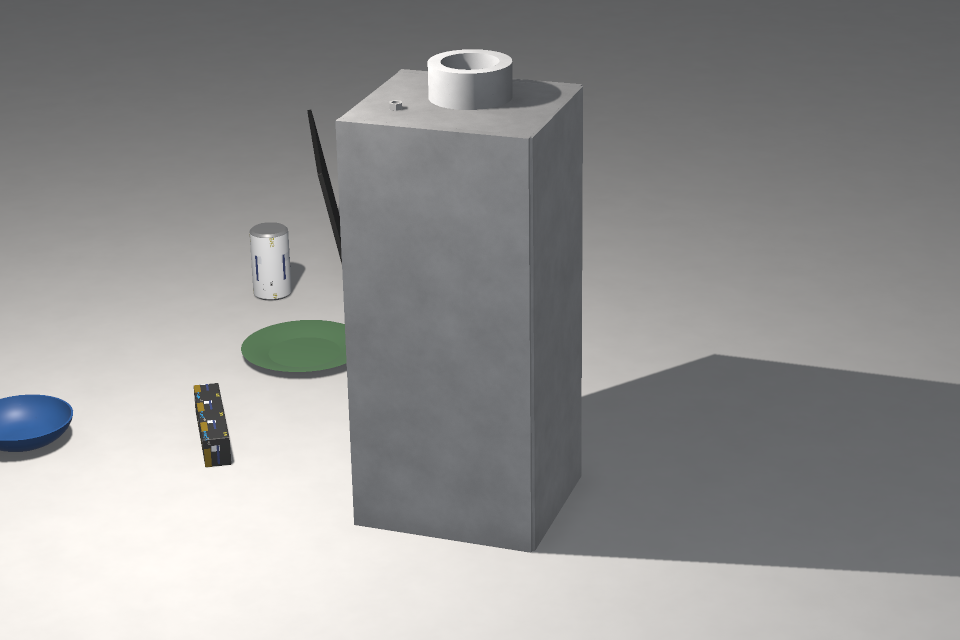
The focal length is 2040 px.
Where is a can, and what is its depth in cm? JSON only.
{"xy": [270, 261], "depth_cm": 348.2}
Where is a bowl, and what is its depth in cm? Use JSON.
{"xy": [32, 421], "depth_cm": 308.3}
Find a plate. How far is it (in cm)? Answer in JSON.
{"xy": [297, 346], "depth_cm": 332.9}
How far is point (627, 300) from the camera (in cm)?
349.2
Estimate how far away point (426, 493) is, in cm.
273.4
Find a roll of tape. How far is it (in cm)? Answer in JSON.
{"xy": [470, 79], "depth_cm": 257.7}
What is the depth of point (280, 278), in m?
3.501
